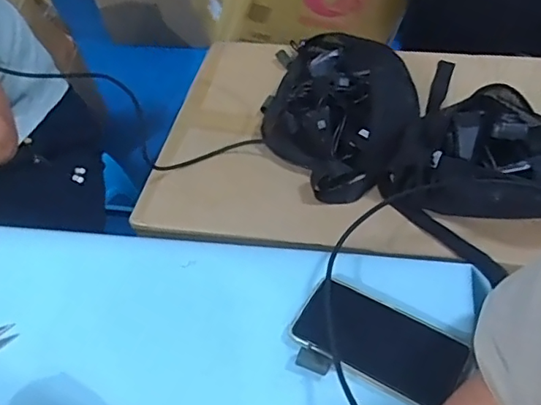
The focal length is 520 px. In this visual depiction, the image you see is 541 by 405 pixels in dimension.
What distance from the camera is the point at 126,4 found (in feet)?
6.753

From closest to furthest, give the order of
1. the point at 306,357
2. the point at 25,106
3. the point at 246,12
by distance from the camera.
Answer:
the point at 306,357, the point at 25,106, the point at 246,12

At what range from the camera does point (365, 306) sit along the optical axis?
20.84 inches

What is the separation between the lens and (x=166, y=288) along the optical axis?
1.916 ft

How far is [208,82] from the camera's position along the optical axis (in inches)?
33.38

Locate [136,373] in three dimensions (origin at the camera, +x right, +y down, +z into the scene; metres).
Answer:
(-0.132, 0.170, 0.525)

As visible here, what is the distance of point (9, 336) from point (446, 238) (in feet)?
1.639

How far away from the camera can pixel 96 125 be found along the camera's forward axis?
3.432 ft

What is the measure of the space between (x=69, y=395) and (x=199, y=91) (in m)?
0.495

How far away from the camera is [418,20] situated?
1.216 meters

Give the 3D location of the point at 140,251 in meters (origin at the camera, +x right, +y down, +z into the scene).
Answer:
(-0.151, 0.057, 0.621)

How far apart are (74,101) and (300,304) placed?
684 mm

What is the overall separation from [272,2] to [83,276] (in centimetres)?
70.8

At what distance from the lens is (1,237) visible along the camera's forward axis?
64.9 cm

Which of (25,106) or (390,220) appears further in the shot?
(25,106)

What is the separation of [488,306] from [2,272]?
523 mm

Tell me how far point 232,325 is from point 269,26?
74.4 cm

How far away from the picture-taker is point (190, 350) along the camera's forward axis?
1.756 ft

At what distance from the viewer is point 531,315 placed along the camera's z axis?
1.150 ft

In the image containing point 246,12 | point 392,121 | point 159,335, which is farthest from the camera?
point 246,12

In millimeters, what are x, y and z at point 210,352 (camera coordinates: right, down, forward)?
(-60, 152, 532)

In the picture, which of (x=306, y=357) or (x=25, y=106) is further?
(x=25, y=106)

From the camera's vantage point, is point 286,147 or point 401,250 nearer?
point 401,250
